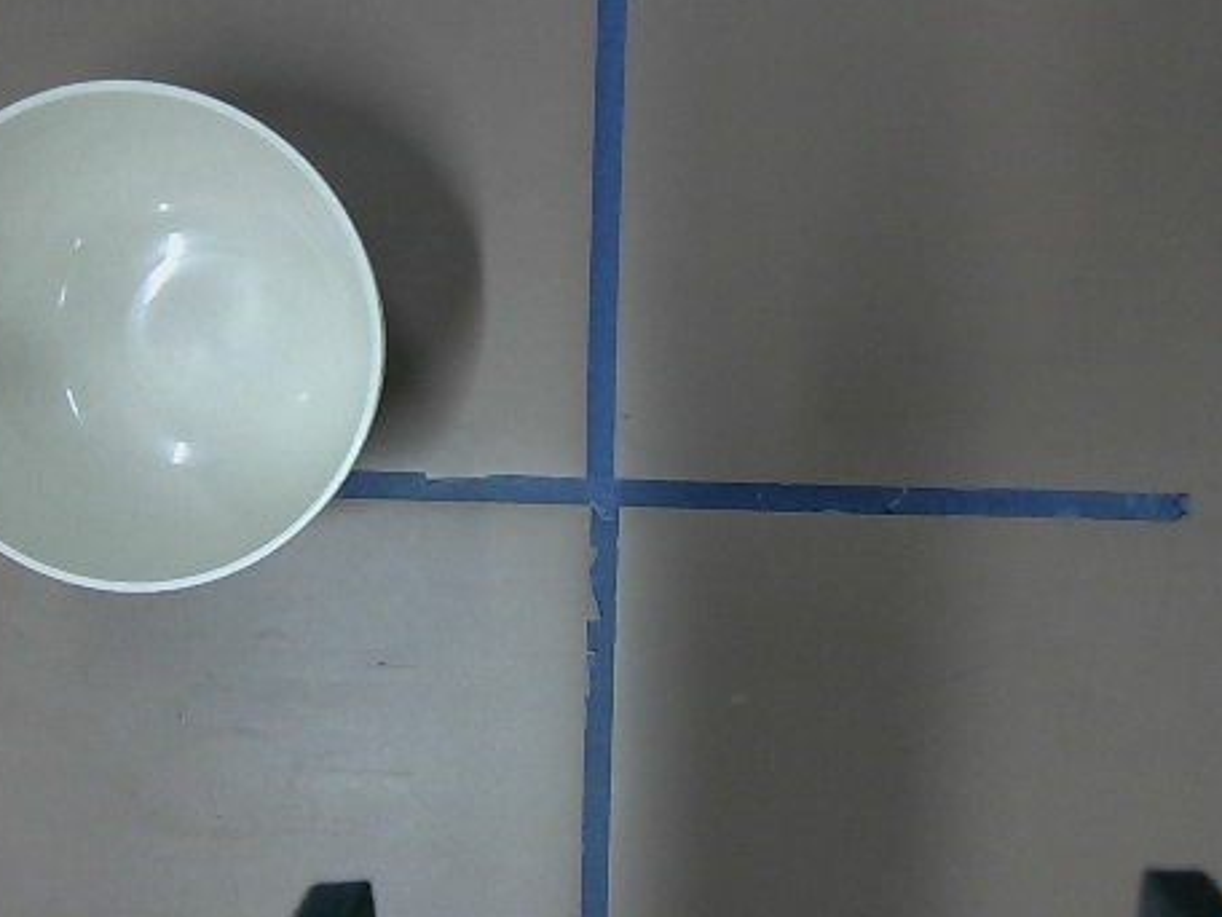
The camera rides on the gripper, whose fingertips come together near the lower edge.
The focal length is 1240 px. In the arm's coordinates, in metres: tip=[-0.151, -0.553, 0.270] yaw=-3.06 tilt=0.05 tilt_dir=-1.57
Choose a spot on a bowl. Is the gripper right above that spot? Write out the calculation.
Bowl: pixel (129, 315)
Going straight down, the gripper lands at: (691, 566)
Error right in the image ≈ -0.195 m
Error up in the image ≈ 0.094 m
Image right, in the arm's axes = (cos(yaw), sin(yaw)) = (cos(-3.06), sin(-3.06)) = (-0.997, -0.082)
Image up, in the arm's axes = (-sin(yaw), cos(yaw)) = (0.082, -0.997)
Move = error right * image right + error up * image up = -0.195 * (-0.997, -0.082) + 0.094 * (0.082, -0.997) = (0.202, -0.078) m
Goal = tip + move = (-0.151, -0.553) + (0.202, -0.078) = (0.051, -0.631) m
Distance to move = sqrt(0.202^2 + (-0.078)^2) = 0.217 m
Lined up (within 0.02 m)? 0.217 >= 0.02, so no
